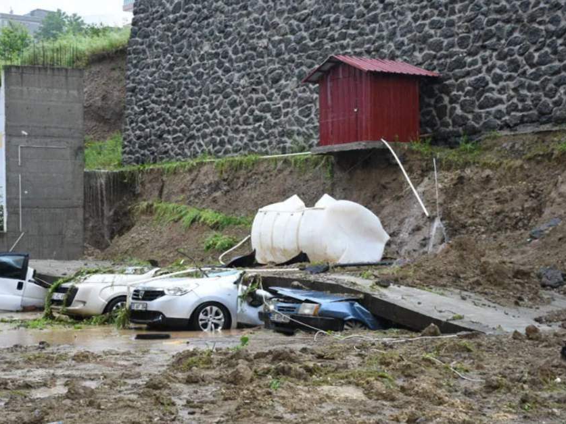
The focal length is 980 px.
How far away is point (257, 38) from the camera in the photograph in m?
28.7

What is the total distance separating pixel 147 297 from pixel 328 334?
11.7 ft

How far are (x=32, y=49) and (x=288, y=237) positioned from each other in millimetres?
26165

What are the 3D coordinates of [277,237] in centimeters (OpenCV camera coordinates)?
(-12, 56, 2149)

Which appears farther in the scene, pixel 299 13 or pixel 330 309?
pixel 299 13

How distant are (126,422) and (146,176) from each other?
23.7 m

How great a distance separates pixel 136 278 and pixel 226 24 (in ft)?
45.1

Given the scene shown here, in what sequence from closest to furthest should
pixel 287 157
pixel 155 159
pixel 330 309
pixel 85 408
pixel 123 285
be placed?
pixel 85 408 < pixel 330 309 < pixel 123 285 < pixel 287 157 < pixel 155 159

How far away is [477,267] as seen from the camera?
55.2ft

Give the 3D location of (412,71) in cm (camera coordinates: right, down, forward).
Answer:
(297, -322, 2251)

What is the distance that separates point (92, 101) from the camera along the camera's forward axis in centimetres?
4034

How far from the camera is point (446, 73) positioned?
22.8 meters

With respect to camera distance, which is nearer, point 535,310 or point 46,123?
point 535,310

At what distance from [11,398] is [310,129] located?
1864cm

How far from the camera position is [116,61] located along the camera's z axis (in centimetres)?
4136

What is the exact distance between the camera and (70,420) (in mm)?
7682

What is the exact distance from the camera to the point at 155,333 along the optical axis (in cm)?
1562

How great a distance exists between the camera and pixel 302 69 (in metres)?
27.0

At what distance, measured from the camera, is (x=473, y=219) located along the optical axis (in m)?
20.1

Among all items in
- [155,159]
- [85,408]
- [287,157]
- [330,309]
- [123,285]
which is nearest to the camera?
[85,408]

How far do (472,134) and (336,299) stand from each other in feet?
28.8

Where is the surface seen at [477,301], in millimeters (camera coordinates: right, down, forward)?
(3042, 1400, 15382)

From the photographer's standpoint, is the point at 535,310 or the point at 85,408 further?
the point at 535,310
